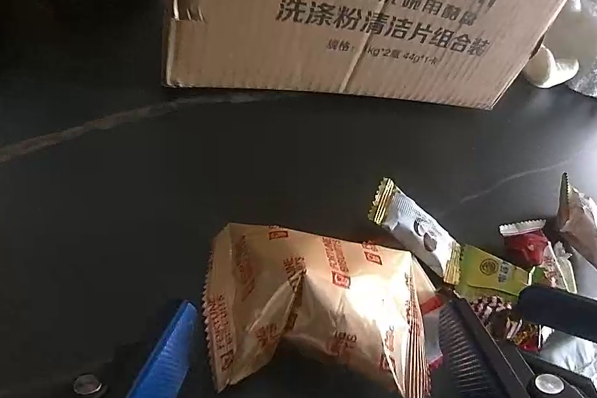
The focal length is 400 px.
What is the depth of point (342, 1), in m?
0.177
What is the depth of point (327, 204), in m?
0.191
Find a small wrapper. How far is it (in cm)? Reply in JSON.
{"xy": [343, 302], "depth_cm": 11.9}
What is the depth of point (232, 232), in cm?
14.8
